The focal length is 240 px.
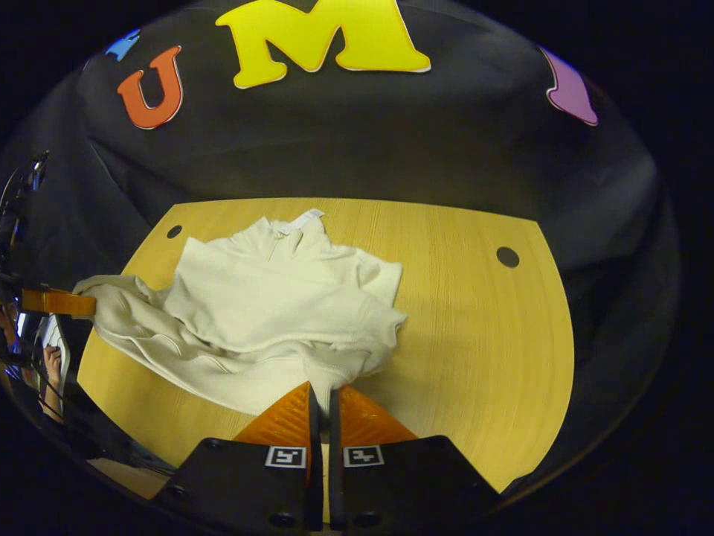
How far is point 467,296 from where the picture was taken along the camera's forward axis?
379 millimetres

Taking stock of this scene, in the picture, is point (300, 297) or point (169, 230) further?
point (169, 230)

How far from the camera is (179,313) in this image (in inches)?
12.40

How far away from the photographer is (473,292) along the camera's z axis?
0.385m

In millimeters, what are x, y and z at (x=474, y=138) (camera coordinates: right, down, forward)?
(238, -282, 355)

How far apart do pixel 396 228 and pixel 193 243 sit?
0.435 m

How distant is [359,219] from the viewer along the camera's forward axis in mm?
517

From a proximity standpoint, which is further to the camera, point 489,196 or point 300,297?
point 489,196

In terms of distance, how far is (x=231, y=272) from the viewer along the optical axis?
0.406 meters

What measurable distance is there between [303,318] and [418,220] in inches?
13.48

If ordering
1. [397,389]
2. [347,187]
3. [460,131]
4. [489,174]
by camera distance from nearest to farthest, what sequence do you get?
[397,389], [460,131], [489,174], [347,187]

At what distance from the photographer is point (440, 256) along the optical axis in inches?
17.33

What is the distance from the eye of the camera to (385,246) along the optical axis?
46.1 cm

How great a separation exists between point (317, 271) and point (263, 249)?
5.66 inches

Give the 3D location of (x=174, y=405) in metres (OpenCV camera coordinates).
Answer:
(-0.297, 0.267, 0.245)

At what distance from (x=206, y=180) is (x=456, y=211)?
2.220 feet

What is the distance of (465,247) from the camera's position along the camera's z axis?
0.453 m

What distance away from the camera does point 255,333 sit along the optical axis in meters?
0.324

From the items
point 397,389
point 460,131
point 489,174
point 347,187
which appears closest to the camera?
point 397,389

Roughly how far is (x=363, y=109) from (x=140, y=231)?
100.7 cm

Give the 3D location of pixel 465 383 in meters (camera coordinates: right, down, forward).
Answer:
(0.167, 0.186, 0.285)

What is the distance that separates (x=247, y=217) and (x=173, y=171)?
1.057 feet

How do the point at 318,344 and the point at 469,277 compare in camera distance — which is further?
the point at 469,277
